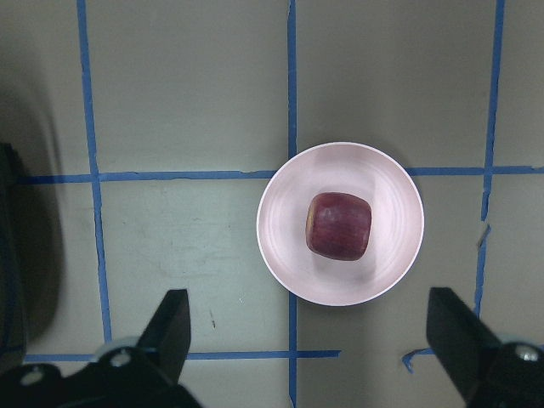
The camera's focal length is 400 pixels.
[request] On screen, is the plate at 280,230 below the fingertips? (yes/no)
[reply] no
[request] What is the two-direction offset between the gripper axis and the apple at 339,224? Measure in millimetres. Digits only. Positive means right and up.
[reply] 45, -36
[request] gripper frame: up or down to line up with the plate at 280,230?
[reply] down
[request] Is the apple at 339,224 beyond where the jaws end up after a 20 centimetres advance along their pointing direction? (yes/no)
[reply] yes
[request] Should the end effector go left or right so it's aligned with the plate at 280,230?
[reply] left
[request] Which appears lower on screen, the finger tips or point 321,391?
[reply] point 321,391
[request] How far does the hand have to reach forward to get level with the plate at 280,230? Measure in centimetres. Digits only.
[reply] 32.2
